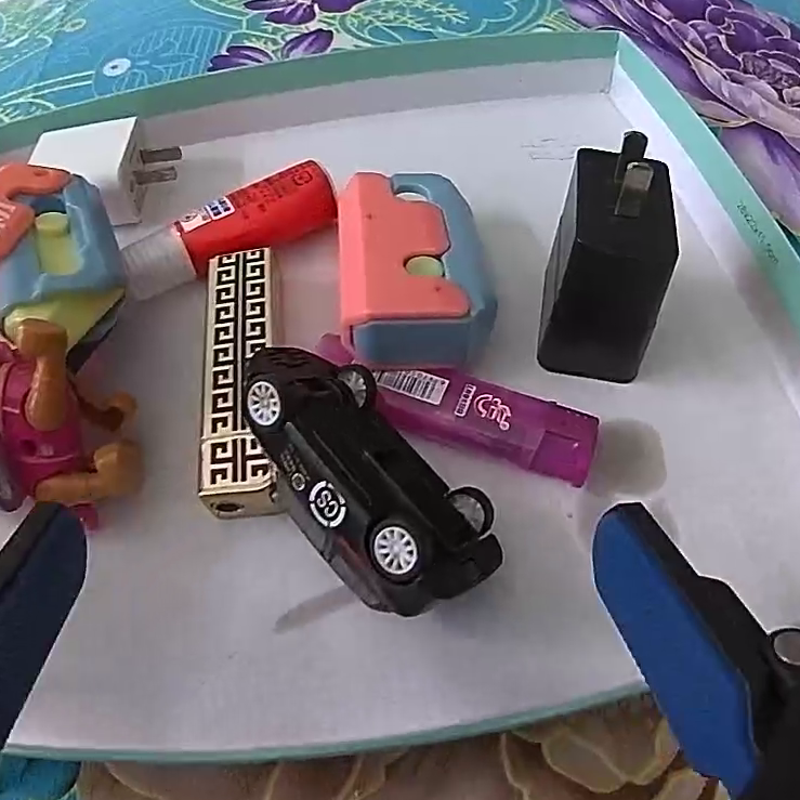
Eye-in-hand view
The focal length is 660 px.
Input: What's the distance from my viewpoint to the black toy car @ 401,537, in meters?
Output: That's 0.124 meters.
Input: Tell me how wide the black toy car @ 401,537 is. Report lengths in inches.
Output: Around 1.2 inches, I'd say.
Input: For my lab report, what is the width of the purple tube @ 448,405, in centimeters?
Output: The purple tube @ 448,405: about 1.8 centimeters.
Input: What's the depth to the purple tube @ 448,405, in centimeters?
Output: 16.6 centimeters, roughly.
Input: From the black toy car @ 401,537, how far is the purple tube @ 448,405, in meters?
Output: roughly 0.050 meters
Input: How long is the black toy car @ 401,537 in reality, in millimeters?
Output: Looks like 69 millimeters.
